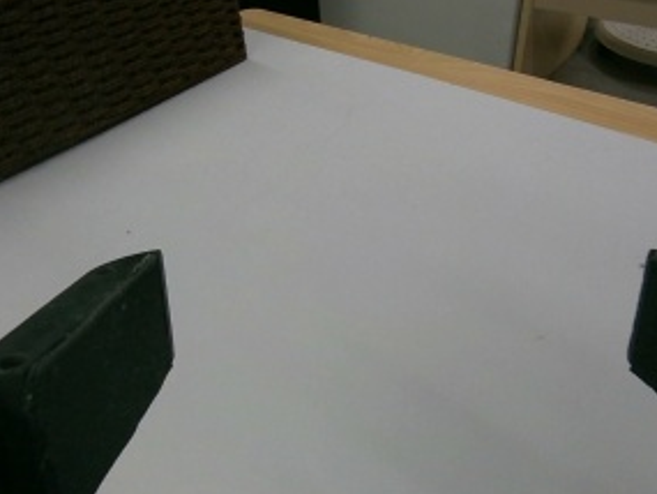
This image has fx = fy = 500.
Q1. which one is more distant pixel (563, 428) or the dark brown woven basket at (40, 88)
A1. The dark brown woven basket at (40, 88), it's more distant.

Q2. which one is more distant pixel (74, 109) or pixel (201, 213)
A2. Pixel (74, 109), it's more distant.

Q3. which one is more distant pixel (178, 469) or pixel (257, 308)
A3. Pixel (257, 308), it's more distant.

Q4. which one is more distant pixel (648, 301) or pixel (167, 188)
A4. Pixel (167, 188), it's more distant.

